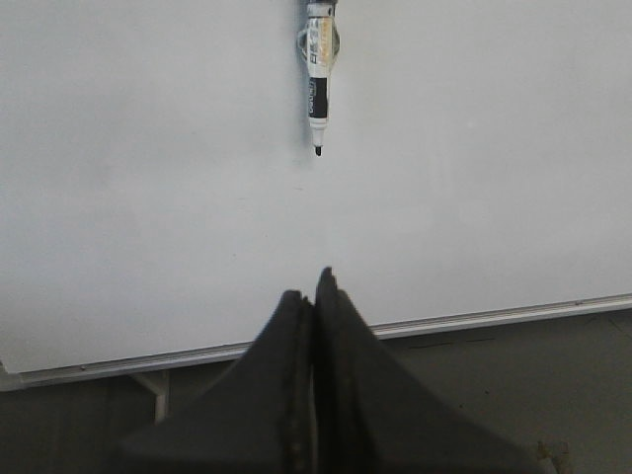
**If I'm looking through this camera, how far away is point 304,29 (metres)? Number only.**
0.338

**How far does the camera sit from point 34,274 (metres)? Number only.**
0.410

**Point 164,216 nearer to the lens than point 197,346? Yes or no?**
Yes

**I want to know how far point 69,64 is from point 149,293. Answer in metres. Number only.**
0.199

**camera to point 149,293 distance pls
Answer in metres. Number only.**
0.431

